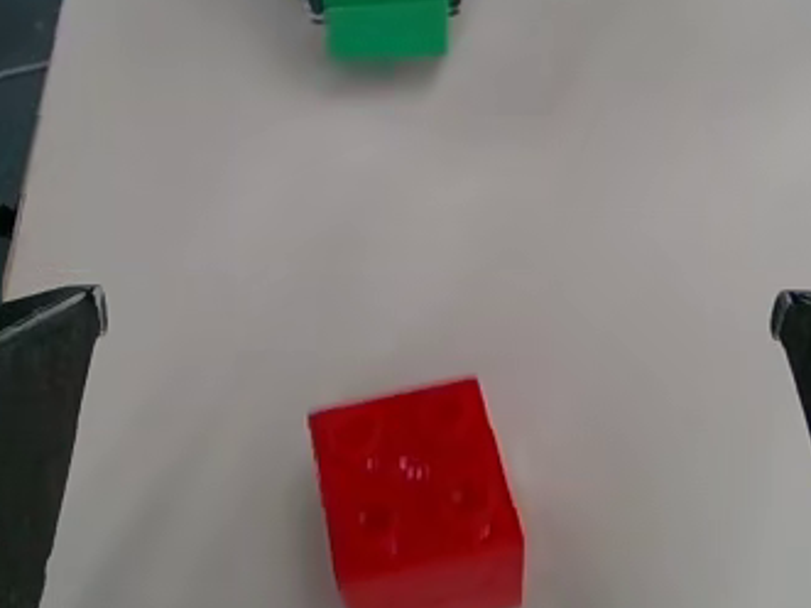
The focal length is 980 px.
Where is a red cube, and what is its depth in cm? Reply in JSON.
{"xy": [412, 489], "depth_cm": 15.0}
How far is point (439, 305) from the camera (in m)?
0.213
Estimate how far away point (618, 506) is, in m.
0.179
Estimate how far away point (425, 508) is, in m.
0.148
